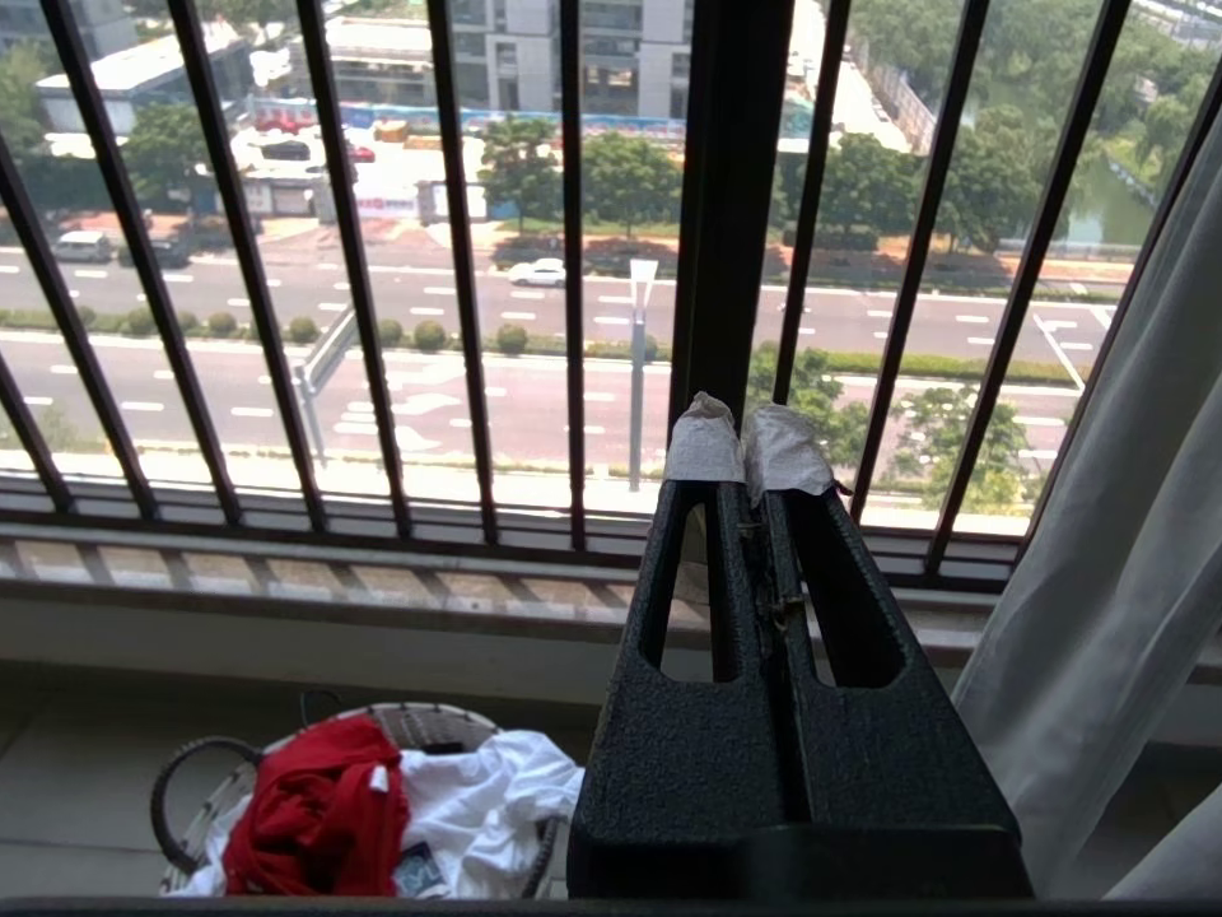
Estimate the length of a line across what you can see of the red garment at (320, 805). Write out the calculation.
Real span ~ 13.6 cm
Opposite edges: (250, 805), (408, 806)
Span in the image = sqrt((408 - 250)**2 + (806 - 805)**2) = 158 px
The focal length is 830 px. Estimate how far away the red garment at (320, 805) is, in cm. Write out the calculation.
Depth = focal length * real span / span in the image = 830 * 13.6 / 158 = 71.4 cm
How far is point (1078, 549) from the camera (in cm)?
61.1
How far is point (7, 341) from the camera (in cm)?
109.0
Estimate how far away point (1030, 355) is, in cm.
100.0
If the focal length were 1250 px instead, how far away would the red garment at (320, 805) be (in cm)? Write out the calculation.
Depth = focal length * real span / span in the image = 1250 * 13.6 / 158 = 107.6 cm
